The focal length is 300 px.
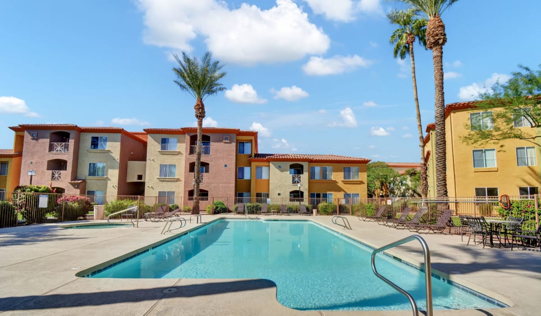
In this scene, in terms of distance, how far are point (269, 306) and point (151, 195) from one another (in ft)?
95.8

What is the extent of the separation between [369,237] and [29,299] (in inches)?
393

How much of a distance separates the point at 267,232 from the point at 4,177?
1273 inches

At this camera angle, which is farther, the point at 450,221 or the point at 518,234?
the point at 450,221

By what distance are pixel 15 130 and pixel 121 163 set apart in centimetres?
1294

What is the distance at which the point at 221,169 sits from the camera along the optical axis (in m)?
30.7

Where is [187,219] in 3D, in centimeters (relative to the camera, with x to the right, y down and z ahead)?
(-543, 404, 1955)

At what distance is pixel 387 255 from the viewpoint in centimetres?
857

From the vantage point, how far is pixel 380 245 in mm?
9180

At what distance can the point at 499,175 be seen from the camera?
2275 cm

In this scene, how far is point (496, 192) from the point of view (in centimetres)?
2294

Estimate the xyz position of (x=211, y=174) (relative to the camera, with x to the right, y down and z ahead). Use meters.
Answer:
(-6.07, 1.70, 30.70)

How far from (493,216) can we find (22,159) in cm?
3924

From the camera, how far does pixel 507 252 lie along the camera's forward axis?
8188 millimetres

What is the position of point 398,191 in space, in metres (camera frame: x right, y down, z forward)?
(16.94, 4.44, 39.31)

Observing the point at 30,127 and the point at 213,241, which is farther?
the point at 30,127

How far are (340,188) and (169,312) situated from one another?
97.1ft

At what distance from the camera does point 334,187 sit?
1257 inches

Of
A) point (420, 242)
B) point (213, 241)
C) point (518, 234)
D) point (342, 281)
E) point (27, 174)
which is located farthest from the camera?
point (27, 174)

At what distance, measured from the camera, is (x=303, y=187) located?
101ft

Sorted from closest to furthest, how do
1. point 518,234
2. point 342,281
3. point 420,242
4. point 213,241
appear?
point 420,242 → point 342,281 → point 518,234 → point 213,241

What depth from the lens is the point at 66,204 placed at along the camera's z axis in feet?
56.7

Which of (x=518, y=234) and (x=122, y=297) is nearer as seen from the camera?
(x=122, y=297)
